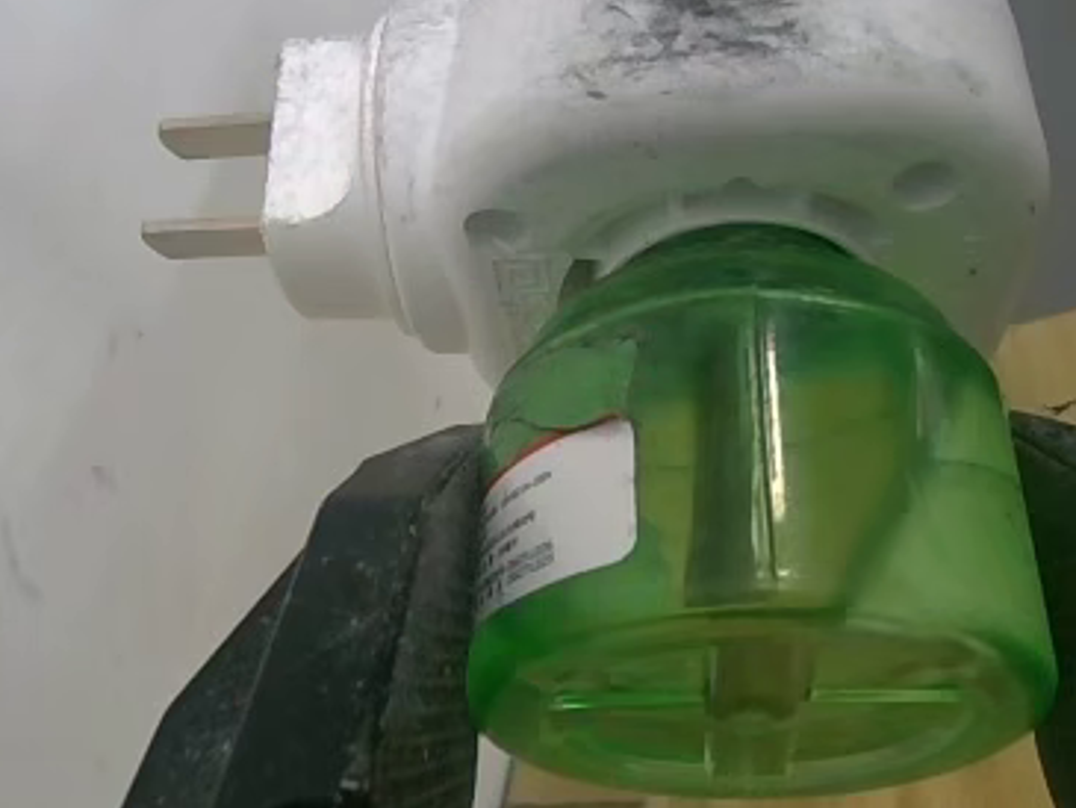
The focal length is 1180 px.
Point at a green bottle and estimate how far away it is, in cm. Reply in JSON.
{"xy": [759, 570], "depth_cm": 7.0}
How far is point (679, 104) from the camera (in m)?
0.086
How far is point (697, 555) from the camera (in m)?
0.071
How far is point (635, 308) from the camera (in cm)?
8.1
